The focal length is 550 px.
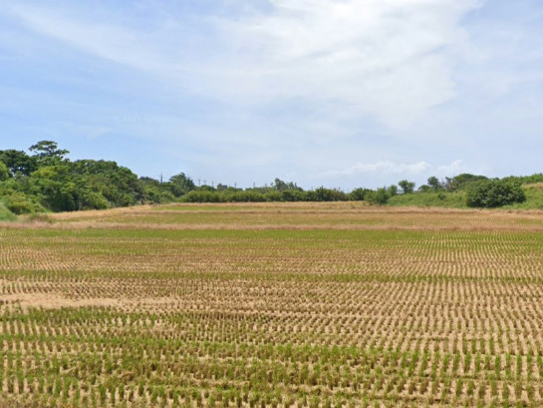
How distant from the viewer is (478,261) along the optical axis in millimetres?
24991

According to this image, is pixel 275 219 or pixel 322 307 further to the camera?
pixel 275 219

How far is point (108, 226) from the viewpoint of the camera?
4436cm

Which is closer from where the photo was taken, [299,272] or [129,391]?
[129,391]

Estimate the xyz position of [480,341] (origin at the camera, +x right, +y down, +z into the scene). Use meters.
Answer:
(4.43, 2.91, 11.74)

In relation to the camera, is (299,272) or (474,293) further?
(299,272)

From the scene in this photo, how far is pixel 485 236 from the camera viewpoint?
35.8 meters

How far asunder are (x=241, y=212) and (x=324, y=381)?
59.2 m

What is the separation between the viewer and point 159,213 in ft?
220

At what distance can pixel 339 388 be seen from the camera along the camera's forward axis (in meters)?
9.06

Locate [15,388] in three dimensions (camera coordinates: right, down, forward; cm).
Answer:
(-422, 304, 901)

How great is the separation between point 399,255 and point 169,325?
16468mm

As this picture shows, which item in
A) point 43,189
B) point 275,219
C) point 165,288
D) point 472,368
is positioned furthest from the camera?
point 43,189

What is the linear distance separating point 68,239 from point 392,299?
2439 cm

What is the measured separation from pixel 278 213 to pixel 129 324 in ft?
176

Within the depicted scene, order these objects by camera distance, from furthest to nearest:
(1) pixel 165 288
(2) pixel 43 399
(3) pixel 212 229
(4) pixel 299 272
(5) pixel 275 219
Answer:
(5) pixel 275 219 > (3) pixel 212 229 > (4) pixel 299 272 > (1) pixel 165 288 > (2) pixel 43 399

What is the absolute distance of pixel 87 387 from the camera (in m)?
9.05

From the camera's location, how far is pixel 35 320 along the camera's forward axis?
1352 centimetres

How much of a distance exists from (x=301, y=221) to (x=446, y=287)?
3385 centimetres

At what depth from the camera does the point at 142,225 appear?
149ft

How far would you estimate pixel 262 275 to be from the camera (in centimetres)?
2093

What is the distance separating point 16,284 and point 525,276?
59.8ft

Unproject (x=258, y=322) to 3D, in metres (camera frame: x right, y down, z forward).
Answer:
(-0.32, 2.92, 13.57)
